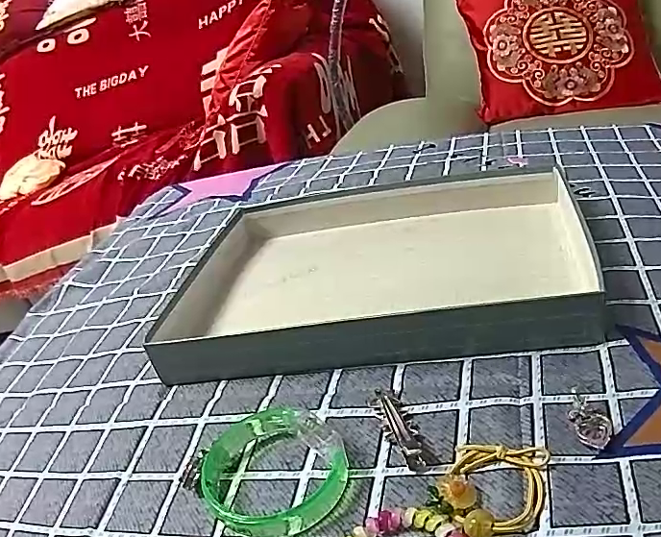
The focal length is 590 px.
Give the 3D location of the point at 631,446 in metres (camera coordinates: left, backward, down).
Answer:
(-0.140, -0.242, 0.082)

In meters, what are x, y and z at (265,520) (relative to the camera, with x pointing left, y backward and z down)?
(0.034, -0.255, 0.113)

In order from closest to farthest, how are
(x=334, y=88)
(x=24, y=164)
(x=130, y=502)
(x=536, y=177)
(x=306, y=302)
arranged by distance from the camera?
1. (x=130, y=502)
2. (x=306, y=302)
3. (x=536, y=177)
4. (x=334, y=88)
5. (x=24, y=164)

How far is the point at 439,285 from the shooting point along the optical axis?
1.332ft

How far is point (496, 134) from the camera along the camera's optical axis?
2.254 ft

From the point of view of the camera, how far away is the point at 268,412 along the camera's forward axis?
31.6 centimetres

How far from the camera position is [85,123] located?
1.89 m

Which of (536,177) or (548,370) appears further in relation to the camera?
(536,177)

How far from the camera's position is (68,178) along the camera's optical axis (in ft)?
5.79

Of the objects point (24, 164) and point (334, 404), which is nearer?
point (334, 404)

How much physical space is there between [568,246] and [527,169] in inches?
3.77

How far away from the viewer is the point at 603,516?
0.21 m

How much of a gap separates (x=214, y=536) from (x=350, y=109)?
1.07 meters

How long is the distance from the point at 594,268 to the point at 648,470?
0.14 m

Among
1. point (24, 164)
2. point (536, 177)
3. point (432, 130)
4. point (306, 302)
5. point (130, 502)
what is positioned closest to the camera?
point (130, 502)

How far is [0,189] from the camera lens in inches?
72.33

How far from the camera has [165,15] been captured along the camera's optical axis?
5.744ft

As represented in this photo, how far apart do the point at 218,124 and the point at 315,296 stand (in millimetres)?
837

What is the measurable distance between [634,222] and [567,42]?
82.5cm

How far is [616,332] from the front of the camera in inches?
12.39

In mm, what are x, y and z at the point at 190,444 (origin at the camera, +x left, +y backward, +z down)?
(86, -333, 99)

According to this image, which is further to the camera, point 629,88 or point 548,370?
point 629,88

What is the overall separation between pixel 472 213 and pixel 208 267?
0.23 meters
